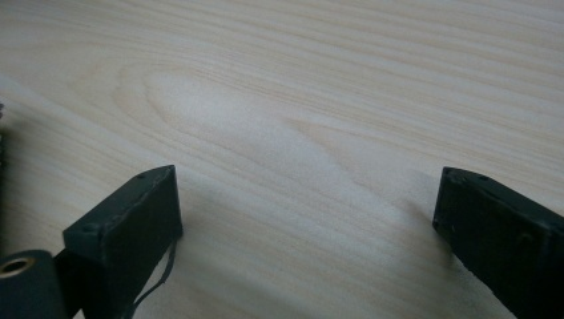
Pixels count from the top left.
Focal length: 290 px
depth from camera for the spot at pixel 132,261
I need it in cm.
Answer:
~5.9 centimetres
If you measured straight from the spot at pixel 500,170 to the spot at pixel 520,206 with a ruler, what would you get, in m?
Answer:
~0.058 metres
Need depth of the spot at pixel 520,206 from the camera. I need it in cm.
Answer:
~6.2 centimetres
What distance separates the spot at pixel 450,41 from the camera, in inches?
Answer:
~5.6 inches
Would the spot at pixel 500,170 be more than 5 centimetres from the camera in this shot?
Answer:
yes
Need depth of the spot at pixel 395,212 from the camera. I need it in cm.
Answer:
~10.2 centimetres
